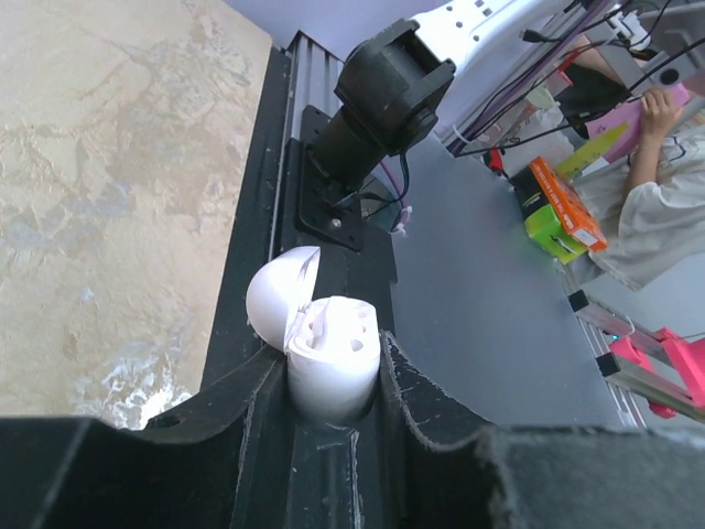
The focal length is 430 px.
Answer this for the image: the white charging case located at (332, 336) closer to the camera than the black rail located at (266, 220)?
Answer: Yep.
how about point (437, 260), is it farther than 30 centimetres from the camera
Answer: Yep.
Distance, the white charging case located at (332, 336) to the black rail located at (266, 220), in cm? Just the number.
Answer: 26.7
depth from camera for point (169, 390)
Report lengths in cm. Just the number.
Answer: 23.1
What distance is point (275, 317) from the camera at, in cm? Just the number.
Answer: 10.7
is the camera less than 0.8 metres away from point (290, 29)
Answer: Yep.
